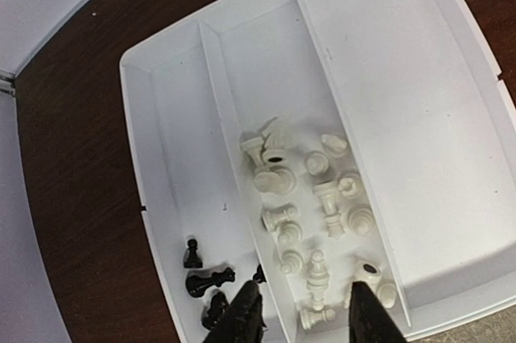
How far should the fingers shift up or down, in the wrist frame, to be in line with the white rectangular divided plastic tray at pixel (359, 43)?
up: 1.6 inches
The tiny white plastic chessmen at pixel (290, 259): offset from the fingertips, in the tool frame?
left: 0.4 inches; down: 3.8 inches; forward: 4.0 inches
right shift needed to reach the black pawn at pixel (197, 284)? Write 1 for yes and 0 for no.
0
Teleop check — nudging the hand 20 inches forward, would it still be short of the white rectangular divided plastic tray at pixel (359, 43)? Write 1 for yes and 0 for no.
0
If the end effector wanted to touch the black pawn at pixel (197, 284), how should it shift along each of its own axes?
left: 3.3 inches; down: 5.0 inches; forward: 3.8 inches
